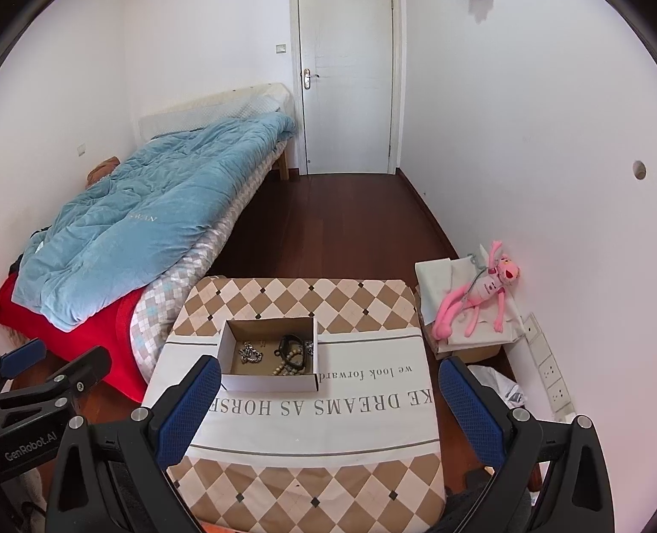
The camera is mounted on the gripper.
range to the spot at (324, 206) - 197 cm
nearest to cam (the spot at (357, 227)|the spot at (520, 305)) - the spot at (520, 305)
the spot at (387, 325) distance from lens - 55 cm
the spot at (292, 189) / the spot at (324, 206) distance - 45 cm
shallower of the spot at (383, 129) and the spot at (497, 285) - the spot at (497, 285)
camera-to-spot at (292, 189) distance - 224 cm
